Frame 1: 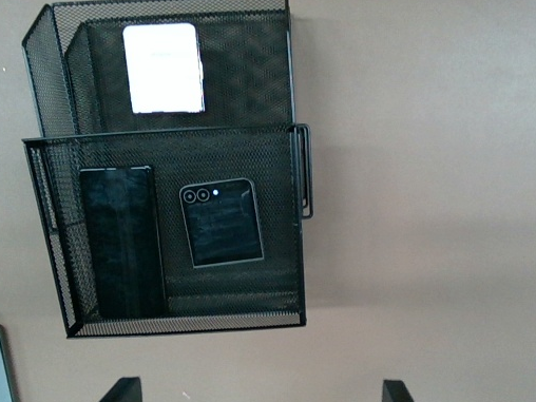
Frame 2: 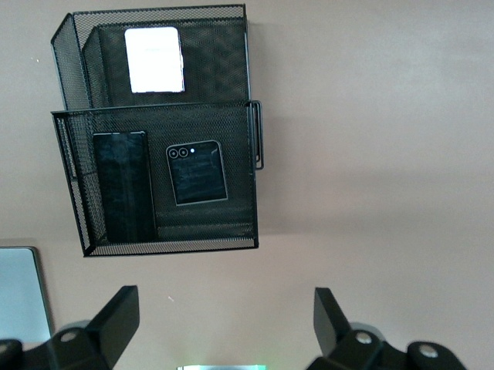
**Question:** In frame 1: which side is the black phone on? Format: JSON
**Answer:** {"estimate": "left"}

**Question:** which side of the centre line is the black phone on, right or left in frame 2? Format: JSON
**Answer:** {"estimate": "left"}

